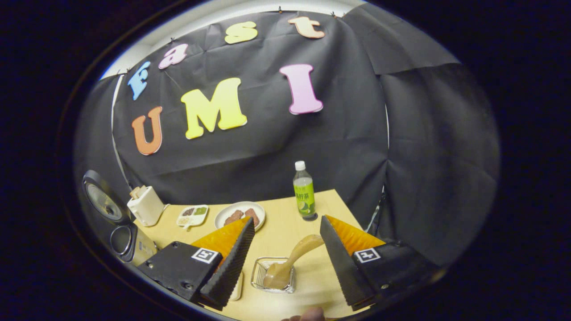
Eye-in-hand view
The z-distance from the camera to pixel <263, 96> is 0.623 metres.
The distance from the camera to pixel <341, 166> is 0.726 metres.
The actual distance between pixel <341, 166> and pixel <365, 101> is close to 0.428 metres.
Pixel <365, 101> is at a depth of 0.611 metres.
